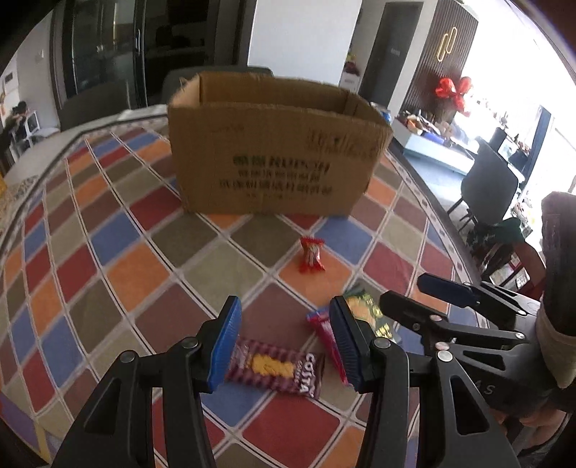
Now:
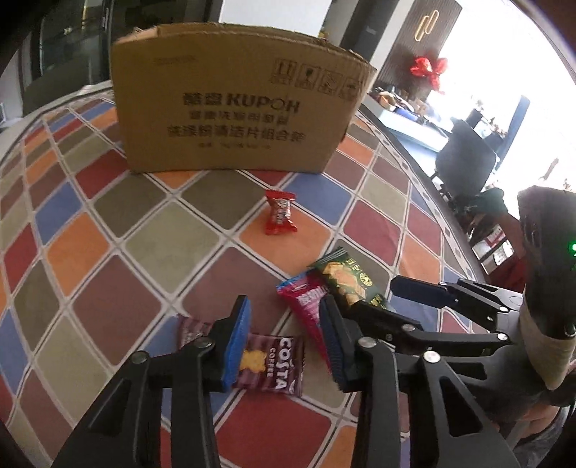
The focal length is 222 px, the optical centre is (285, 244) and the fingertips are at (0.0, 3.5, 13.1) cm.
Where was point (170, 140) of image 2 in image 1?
[221, 191]
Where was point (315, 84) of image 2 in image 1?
[342, 148]
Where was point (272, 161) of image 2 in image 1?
[306, 207]
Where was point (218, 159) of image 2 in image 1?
[261, 205]
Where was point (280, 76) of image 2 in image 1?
[313, 143]
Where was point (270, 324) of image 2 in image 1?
[300, 343]
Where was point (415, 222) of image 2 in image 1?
[428, 259]
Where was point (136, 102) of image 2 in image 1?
[193, 158]
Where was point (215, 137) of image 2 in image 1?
[259, 190]
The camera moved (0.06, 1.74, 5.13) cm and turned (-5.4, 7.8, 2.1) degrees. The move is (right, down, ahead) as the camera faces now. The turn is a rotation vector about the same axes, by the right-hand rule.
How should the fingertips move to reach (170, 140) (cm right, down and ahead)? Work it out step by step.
Match in image 1: (221, 191)
Lens distortion: too large to triangulate
Depth ≈ 17.2 cm
Right of the camera ≈ -10.8 cm
Down from the camera ≈ -9.8 cm
From the fingertips = (right, down, depth) − fingertips = (-10.8, -9.8, 17.2) − (0.0, 3.5, 13.1) = (-10.8, -13.3, 4.1) cm
Between the fingers? no
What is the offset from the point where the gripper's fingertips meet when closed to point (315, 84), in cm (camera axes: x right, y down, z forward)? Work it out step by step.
Match in image 1: (342, 148)
Lens distortion: too large to triangulate
Depth ≈ 15.1 cm
Right of the camera ≈ 2.6 cm
Down from the camera ≈ -13.7 cm
From the fingertips = (right, down, depth) − fingertips = (2.6, -13.7, 15.1) − (0.0, 3.5, 13.1) = (2.6, -17.2, 2.0) cm
Between the fingers? no
